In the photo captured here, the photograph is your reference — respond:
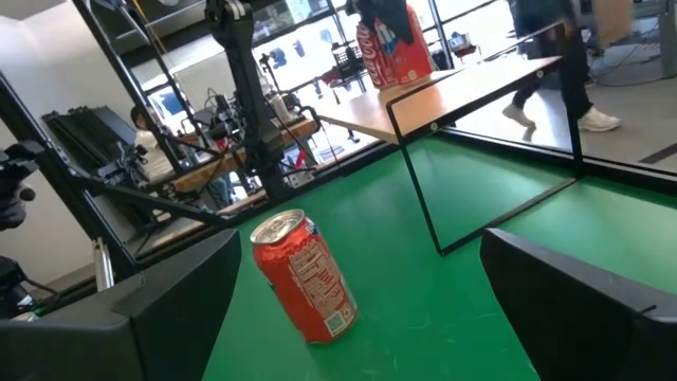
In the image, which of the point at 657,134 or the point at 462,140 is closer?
the point at 462,140

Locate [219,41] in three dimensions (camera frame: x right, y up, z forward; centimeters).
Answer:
(-21.8, 27.5, 62.6)

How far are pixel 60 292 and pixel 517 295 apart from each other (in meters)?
0.918

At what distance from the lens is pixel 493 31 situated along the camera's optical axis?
10.402 feet

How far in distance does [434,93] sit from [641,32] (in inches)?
132.68

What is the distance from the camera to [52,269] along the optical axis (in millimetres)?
2491

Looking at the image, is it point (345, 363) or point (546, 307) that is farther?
point (345, 363)

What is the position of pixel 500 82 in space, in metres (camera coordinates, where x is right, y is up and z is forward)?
(0.184, 0.124, 0.387)

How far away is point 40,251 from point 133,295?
3.209 metres

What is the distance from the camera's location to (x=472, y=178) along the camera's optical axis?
1.740 feet

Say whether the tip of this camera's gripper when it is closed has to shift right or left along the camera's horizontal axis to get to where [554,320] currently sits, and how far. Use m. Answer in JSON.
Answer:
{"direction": "right", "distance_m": 0.038}

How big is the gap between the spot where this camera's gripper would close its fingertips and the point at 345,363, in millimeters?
245

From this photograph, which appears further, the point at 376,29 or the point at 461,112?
the point at 376,29

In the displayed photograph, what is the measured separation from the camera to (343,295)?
1.117 feet

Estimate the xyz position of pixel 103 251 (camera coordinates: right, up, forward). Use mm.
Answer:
(-464, -118, 671)

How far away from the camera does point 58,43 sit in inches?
108.44

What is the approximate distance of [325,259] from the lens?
1.057 feet

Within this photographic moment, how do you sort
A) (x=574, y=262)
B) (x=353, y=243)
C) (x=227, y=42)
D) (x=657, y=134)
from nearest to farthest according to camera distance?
(x=574, y=262)
(x=353, y=243)
(x=227, y=42)
(x=657, y=134)

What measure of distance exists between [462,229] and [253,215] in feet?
1.580

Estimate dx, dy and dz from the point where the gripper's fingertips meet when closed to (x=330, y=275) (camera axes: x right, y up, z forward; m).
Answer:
(-0.018, -0.061, 0.217)

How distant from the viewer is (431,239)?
1.413 ft

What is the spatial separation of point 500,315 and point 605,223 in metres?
0.157

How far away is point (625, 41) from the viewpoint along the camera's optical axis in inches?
109.07

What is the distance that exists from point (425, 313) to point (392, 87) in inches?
15.20

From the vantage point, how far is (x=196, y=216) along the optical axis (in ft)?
2.414

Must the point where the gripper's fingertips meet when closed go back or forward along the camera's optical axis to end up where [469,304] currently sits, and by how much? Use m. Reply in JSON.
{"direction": "forward", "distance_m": 0.208}

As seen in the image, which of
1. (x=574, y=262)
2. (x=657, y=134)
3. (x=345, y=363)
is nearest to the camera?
(x=574, y=262)
